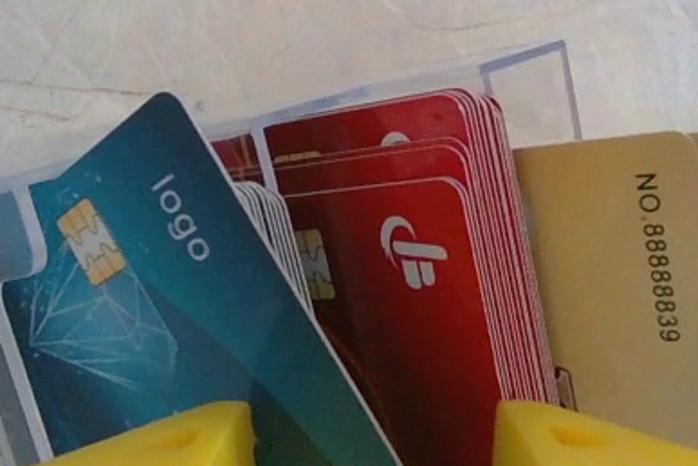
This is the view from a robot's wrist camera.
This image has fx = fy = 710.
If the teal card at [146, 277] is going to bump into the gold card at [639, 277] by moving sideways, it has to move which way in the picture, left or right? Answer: right
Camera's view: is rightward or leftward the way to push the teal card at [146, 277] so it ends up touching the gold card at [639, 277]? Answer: rightward
